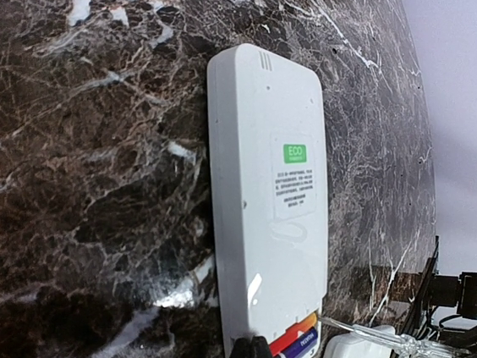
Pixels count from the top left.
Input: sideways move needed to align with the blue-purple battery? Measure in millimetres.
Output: It's 26 millimeters to the right.
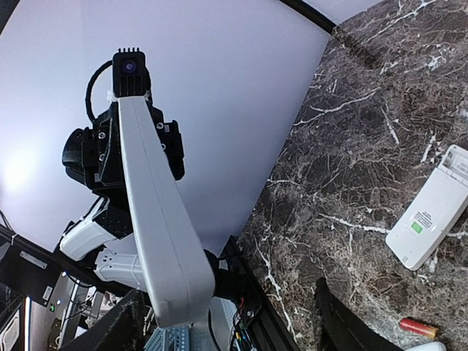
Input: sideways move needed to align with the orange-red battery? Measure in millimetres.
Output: It's 175 millimeters to the right.
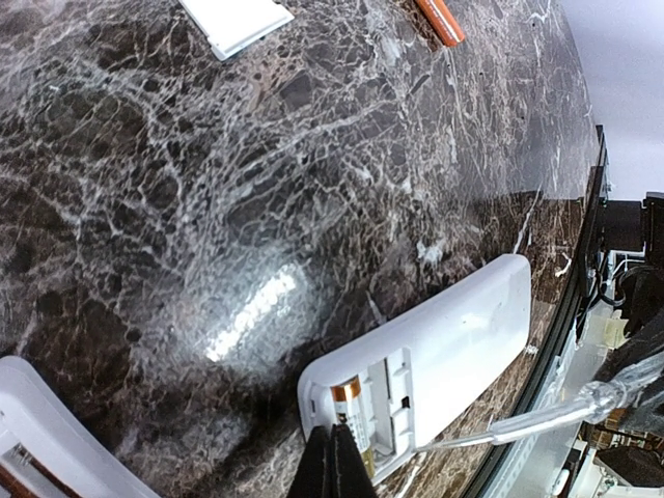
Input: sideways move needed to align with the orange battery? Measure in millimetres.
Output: It's 49 millimeters to the right.
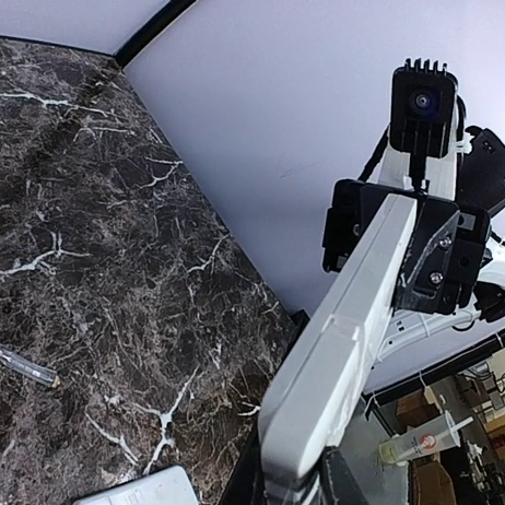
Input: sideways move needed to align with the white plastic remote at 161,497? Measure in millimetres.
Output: It's 119 millimeters to the left.
